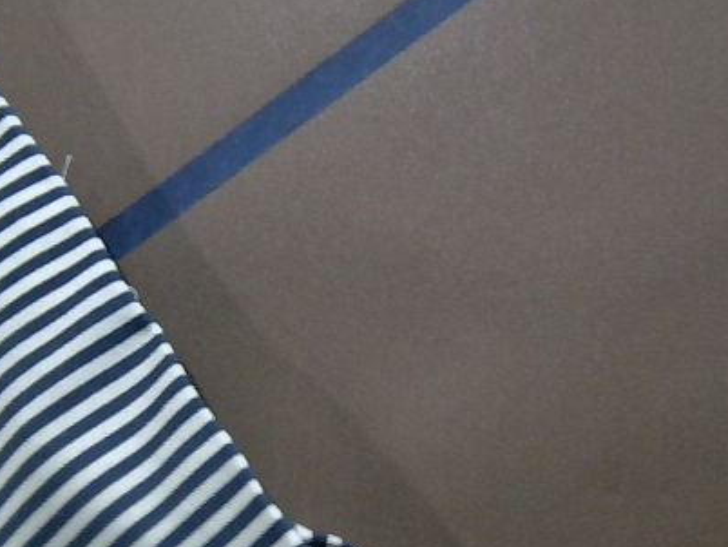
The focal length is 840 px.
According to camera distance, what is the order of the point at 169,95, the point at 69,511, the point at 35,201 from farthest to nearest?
the point at 169,95, the point at 35,201, the point at 69,511

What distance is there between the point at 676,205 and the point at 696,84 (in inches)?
1.08

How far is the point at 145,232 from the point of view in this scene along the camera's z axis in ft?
0.672

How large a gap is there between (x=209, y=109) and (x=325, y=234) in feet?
0.147

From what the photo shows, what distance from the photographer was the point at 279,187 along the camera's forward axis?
199 mm

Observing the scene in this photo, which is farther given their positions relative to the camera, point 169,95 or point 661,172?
point 169,95

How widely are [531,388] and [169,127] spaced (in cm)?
10.8

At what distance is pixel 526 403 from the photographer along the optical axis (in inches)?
6.85

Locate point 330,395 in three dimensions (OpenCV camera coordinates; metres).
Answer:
(-0.007, 0.027, 0.184)

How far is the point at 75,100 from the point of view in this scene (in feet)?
0.717

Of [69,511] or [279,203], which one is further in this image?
[279,203]

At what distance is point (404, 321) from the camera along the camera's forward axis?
7.26 inches

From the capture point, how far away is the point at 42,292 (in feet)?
0.601

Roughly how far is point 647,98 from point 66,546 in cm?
15.2

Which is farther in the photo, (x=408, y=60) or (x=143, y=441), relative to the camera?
(x=408, y=60)

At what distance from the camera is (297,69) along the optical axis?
8.08 inches

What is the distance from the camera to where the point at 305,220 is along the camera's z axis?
0.642 ft

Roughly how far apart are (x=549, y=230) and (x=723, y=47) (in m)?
0.054

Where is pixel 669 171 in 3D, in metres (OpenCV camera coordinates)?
(0.065, -0.022, 0.178)

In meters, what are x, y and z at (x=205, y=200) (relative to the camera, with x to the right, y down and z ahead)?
(-0.038, -0.017, 0.203)

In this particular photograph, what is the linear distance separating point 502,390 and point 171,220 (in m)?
0.089

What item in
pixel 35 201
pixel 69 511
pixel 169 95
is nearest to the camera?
pixel 69 511

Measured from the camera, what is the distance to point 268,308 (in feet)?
0.632
